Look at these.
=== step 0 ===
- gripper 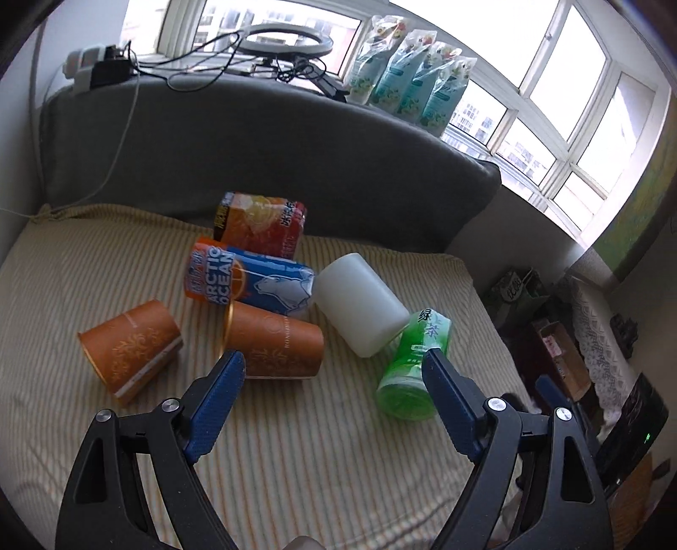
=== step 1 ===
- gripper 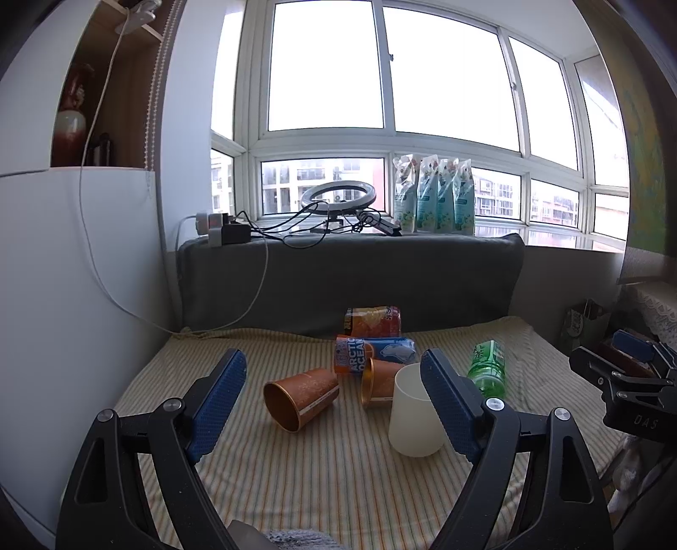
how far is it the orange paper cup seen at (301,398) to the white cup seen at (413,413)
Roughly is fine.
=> Approximately 13 cm.
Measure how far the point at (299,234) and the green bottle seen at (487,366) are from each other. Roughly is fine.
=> Approximately 43 cm.
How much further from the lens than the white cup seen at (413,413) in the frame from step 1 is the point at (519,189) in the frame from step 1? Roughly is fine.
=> Approximately 99 cm.
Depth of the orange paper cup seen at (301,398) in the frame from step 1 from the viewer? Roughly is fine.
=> Approximately 28 cm.
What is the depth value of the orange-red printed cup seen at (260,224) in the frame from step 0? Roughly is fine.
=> Approximately 26 cm.
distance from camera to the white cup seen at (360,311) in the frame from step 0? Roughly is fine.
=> Approximately 24 cm.
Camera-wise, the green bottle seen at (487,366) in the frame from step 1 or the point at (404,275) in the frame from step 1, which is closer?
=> The green bottle seen at (487,366) in the frame from step 1.
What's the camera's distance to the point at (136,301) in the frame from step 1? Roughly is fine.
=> Approximately 42 cm.
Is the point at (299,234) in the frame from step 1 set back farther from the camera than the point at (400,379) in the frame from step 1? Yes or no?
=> Yes.
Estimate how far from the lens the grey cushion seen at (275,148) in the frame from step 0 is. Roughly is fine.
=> Approximately 30 cm.
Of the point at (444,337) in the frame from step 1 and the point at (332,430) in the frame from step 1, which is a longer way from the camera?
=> The point at (444,337) in the frame from step 1.
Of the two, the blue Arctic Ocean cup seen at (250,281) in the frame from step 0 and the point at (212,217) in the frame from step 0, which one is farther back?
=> The point at (212,217) in the frame from step 0.
